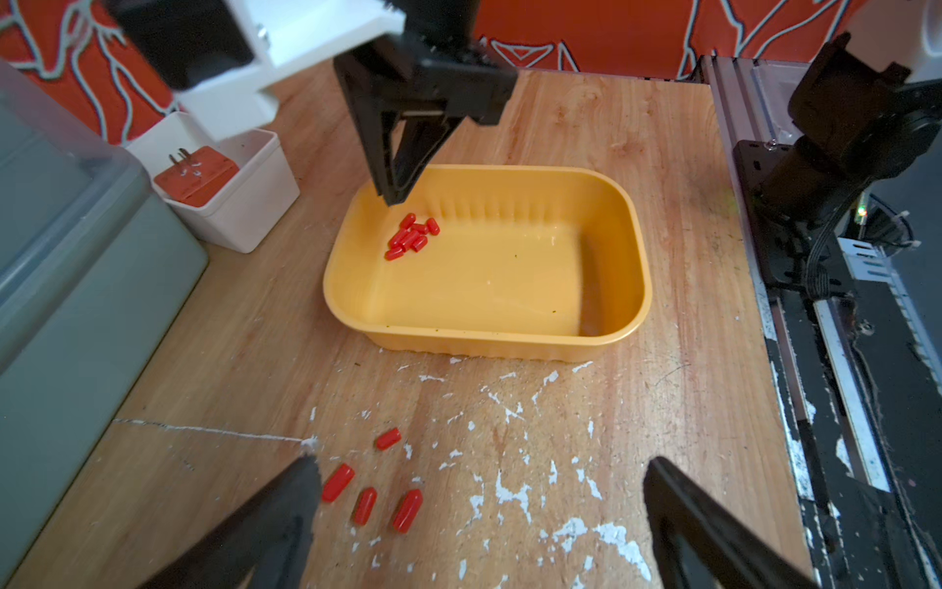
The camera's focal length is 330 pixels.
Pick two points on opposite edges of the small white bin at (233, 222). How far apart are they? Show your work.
Actual span ≈ 16.8 cm
Edge pixels: (172, 113), (273, 226)
Apparent span = √((273 - 172)² + (226 - 113)²) = 152 px
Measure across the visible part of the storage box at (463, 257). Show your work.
Actual span ≈ 24.3 cm
Edge pixels: (332, 250), (648, 269)
Apparent span = √((648 - 332)² + (269 - 250)²) = 317 px
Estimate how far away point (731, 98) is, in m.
0.465
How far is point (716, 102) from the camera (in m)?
0.464
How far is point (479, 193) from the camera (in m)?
0.329
